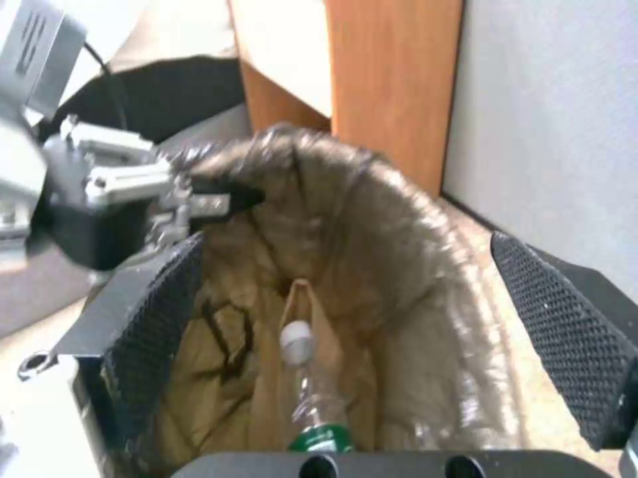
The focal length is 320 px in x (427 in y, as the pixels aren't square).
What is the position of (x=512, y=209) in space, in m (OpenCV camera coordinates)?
(0.397, -0.045, 0.658)

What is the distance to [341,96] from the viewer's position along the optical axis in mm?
514

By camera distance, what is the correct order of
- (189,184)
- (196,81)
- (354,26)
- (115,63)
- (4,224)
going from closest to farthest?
1. (4,224)
2. (189,184)
3. (354,26)
4. (115,63)
5. (196,81)

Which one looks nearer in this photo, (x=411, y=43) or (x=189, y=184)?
(x=189, y=184)

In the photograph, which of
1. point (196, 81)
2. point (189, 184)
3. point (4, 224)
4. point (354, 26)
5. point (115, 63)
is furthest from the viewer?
point (196, 81)

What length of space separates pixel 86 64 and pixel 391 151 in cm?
57.7

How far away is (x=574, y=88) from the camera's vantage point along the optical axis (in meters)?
0.487

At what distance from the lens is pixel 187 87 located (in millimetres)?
754

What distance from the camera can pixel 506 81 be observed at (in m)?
0.571

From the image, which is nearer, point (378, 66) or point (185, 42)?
point (378, 66)

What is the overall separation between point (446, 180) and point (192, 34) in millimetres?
639

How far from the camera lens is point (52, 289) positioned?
71.9 cm

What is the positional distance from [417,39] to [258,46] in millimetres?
296

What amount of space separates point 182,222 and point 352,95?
39.0 centimetres

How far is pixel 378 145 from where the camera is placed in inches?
23.70

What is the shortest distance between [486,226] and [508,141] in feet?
0.537

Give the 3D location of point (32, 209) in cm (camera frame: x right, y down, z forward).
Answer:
(-14.4, -1.1, 16.0)

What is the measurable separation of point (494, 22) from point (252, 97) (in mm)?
560

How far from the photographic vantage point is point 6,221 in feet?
0.514

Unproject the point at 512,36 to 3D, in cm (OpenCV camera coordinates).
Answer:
(32.3, -25.5, 53.5)

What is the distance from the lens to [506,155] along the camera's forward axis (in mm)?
625

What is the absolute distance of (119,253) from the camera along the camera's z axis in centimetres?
18.1

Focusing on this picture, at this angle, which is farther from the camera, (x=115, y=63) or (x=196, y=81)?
(x=196, y=81)
